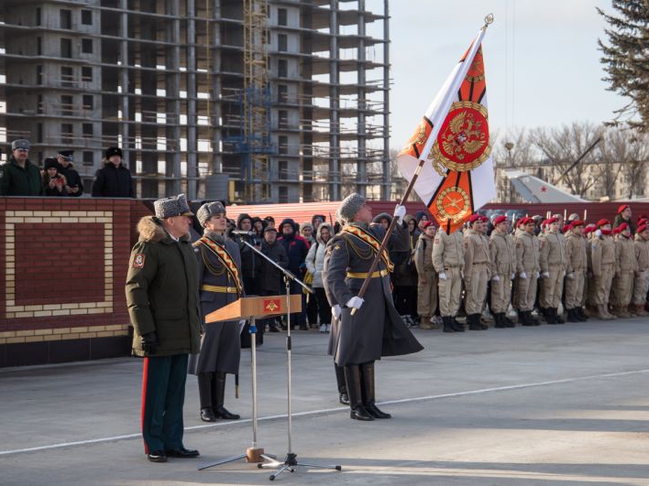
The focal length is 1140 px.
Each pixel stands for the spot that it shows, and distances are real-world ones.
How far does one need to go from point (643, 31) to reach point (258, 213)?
21690 millimetres

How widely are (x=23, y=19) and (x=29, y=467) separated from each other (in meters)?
74.5

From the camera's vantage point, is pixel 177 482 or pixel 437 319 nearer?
pixel 177 482

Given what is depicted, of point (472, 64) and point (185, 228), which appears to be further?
point (472, 64)

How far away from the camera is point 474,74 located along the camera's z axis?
1281 centimetres

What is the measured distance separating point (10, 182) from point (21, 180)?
151 mm

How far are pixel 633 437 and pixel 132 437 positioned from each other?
13.8ft

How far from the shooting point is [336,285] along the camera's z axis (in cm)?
1069

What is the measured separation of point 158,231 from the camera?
8.76 metres

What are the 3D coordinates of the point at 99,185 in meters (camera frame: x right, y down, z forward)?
(-3.25, -0.83, 16.54)

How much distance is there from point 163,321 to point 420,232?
13.5m

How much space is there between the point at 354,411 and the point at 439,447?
1.59 metres

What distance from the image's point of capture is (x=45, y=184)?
16.9m

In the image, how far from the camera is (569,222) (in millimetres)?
23614

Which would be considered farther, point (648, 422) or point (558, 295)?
point (558, 295)

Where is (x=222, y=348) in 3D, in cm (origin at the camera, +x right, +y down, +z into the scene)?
(-96, 99, 1077)

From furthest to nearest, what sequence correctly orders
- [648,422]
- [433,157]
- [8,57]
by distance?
[8,57]
[433,157]
[648,422]

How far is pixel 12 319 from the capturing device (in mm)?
15231

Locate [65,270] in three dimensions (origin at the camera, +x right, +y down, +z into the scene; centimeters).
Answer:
(-357, 38, 1580)

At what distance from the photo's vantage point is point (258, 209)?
38614 millimetres

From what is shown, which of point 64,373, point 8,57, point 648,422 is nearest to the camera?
point 648,422

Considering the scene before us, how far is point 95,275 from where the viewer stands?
1611 cm

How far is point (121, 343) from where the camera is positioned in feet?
53.9
